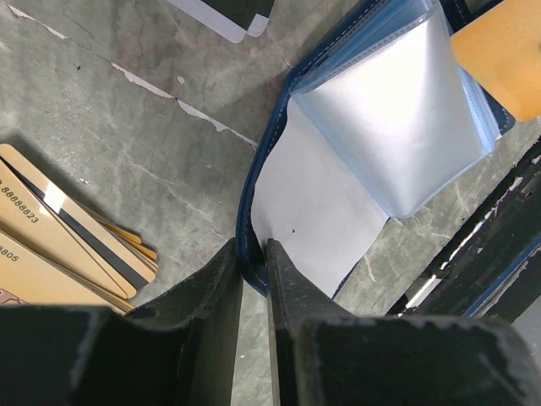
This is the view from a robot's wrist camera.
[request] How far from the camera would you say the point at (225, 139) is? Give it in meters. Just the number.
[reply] 0.162
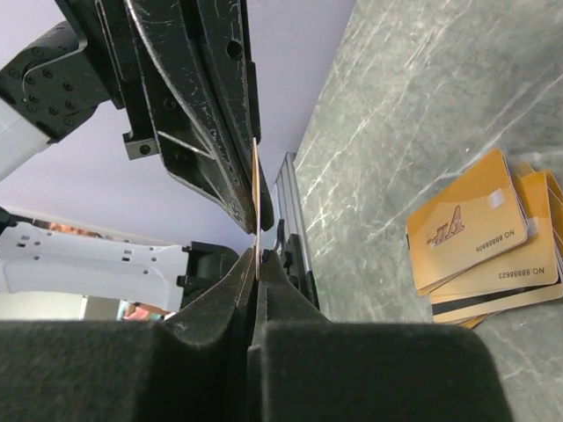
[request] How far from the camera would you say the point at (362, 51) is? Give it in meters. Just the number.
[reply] 0.450
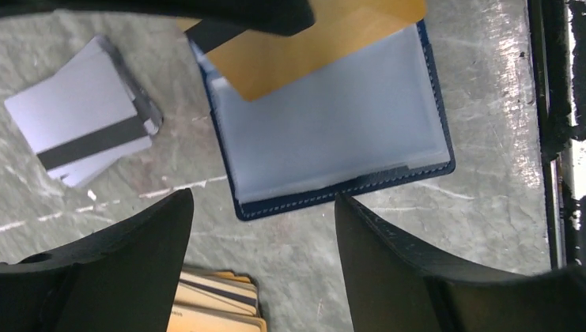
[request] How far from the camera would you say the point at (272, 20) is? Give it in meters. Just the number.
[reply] 0.117
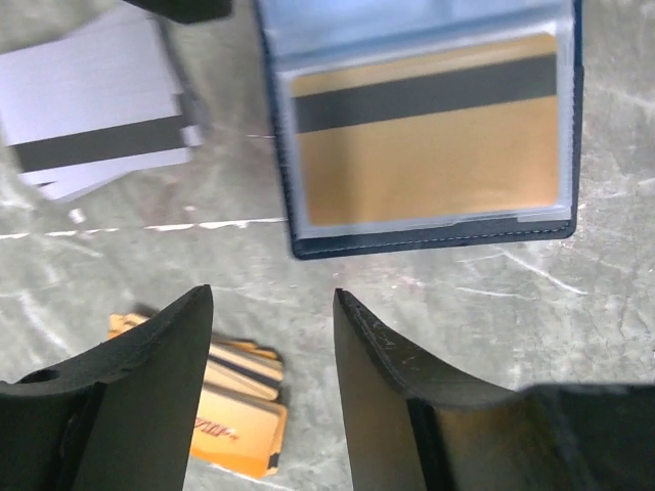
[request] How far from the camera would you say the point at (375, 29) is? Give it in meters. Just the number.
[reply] 0.147
